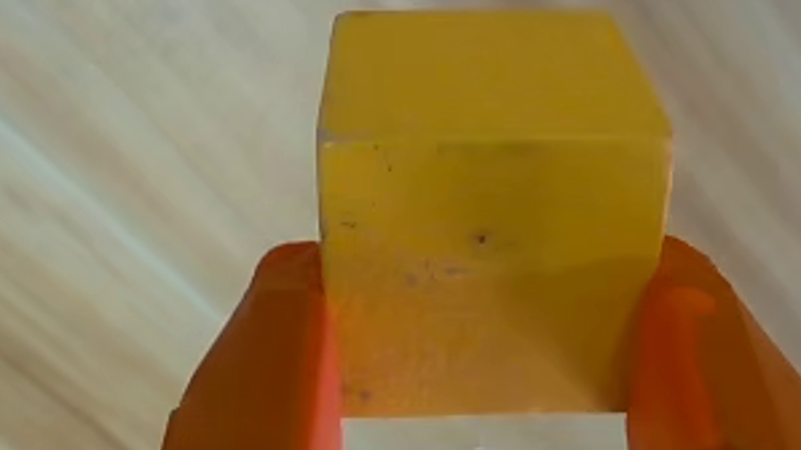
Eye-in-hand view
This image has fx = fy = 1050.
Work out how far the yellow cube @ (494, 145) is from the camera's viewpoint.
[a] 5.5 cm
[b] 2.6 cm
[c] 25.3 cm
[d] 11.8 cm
d
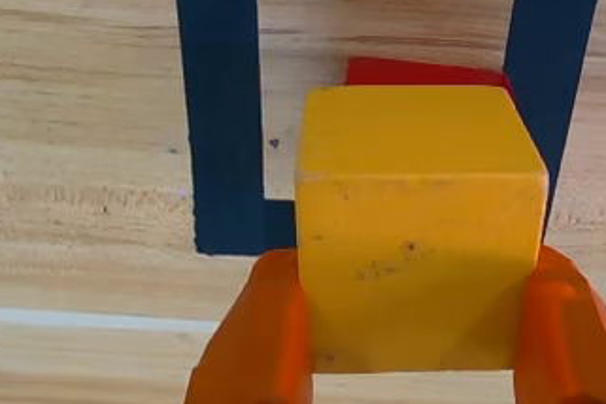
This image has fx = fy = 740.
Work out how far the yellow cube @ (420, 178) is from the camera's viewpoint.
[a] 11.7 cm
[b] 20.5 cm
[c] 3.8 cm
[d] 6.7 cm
a
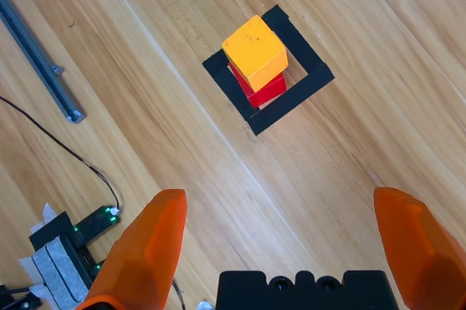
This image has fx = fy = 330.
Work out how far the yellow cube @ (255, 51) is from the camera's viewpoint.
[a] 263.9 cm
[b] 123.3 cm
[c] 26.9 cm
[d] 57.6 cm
c
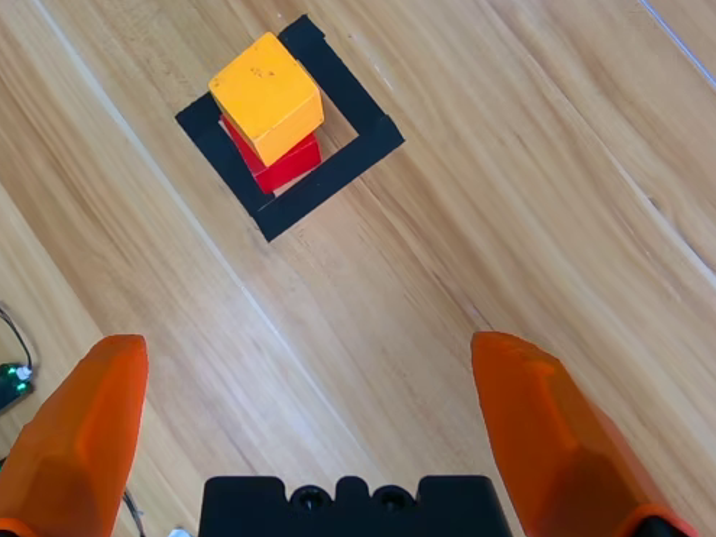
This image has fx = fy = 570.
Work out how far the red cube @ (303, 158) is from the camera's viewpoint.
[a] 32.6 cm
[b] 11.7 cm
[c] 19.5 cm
a
